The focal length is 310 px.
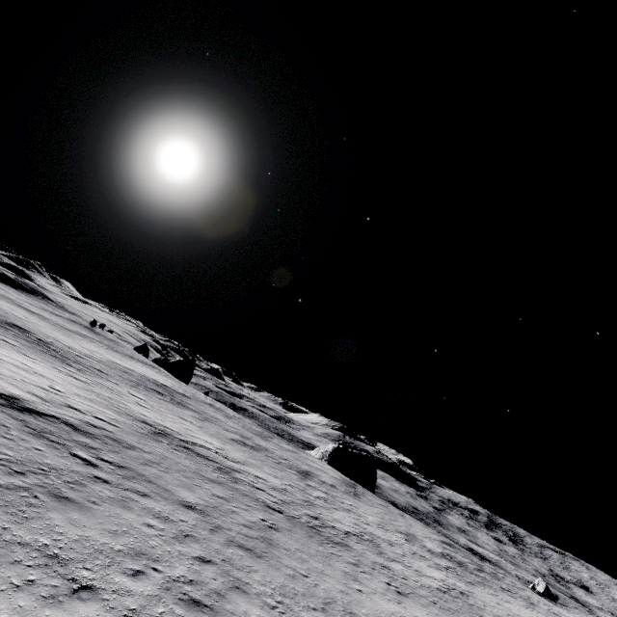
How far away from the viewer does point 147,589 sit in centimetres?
622

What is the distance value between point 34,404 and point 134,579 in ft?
33.9

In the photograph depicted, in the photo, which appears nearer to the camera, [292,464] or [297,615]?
[297,615]

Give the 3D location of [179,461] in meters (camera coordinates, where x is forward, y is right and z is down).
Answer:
(15.69, -6.54, 7.77)

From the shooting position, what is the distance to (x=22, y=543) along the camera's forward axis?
5.71m

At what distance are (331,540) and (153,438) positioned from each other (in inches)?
435

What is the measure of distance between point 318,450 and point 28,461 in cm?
6282

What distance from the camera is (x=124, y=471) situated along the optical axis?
11.1 m

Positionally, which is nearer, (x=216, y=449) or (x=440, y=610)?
(x=440, y=610)

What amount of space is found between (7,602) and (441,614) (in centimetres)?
1699

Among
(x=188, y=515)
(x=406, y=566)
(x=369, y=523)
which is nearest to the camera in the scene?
(x=188, y=515)

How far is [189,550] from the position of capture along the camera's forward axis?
27.5 feet

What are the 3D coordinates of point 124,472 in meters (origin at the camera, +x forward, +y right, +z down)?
(11.01, -6.55, 5.87)

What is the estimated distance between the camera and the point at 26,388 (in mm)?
14195

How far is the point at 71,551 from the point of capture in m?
6.14

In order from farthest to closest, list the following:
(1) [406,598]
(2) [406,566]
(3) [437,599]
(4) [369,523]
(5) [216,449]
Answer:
(4) [369,523], (5) [216,449], (2) [406,566], (3) [437,599], (1) [406,598]

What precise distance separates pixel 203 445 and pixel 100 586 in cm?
1740

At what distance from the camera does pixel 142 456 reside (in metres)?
13.5

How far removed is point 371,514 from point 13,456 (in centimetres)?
3142

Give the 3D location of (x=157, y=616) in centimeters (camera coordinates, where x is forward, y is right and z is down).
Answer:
(571, -279, 570)

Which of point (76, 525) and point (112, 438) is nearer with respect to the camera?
point (76, 525)

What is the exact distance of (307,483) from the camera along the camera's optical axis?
29.4 m

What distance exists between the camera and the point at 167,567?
7234mm
